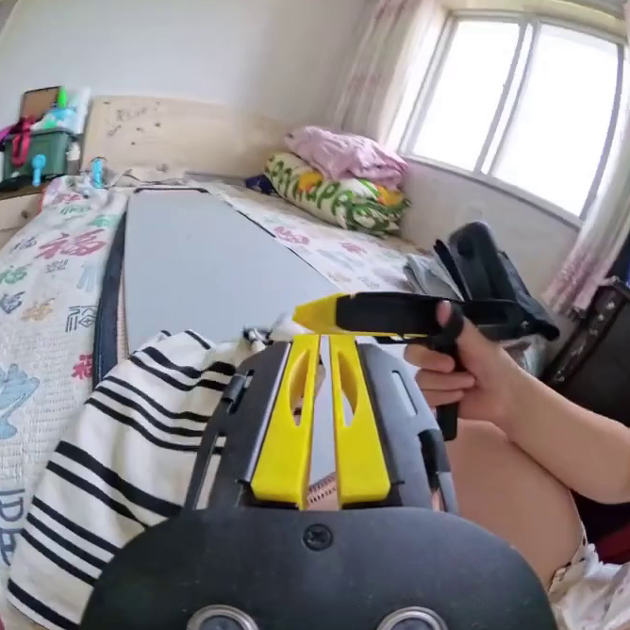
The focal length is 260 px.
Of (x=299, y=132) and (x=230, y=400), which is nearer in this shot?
(x=230, y=400)

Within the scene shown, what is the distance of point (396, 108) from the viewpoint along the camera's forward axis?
161.9cm

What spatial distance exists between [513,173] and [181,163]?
2.450m

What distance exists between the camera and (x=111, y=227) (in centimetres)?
72.3

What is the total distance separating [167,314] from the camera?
40.3 centimetres

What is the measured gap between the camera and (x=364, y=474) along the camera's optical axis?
0.061 m

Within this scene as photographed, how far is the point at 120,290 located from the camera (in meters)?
0.429

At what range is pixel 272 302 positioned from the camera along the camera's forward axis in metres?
0.517

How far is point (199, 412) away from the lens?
10.72 inches

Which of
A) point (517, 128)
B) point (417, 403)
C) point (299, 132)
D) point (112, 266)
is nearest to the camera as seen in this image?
point (417, 403)

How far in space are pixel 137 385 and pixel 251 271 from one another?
398 millimetres

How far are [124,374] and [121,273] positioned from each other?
31.7 centimetres

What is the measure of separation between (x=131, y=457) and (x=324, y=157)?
174.1 centimetres

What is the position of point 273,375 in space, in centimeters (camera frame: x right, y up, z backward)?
(-1.5, -2.2, -9.4)

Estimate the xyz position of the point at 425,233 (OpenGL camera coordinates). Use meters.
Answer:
(0.749, 0.563, -1.661)

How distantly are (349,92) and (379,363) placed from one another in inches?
107.01

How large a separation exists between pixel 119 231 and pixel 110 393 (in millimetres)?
685

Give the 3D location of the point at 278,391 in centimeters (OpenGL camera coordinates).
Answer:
(-1.3, -2.6, -8.8)

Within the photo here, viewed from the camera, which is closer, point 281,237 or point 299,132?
point 281,237

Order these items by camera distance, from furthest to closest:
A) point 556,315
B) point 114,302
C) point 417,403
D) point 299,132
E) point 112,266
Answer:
point 299,132
point 556,315
point 112,266
point 114,302
point 417,403

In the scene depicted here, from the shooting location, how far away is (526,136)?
1.113 m

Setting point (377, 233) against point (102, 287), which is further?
point (377, 233)

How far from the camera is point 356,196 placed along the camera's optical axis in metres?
1.455
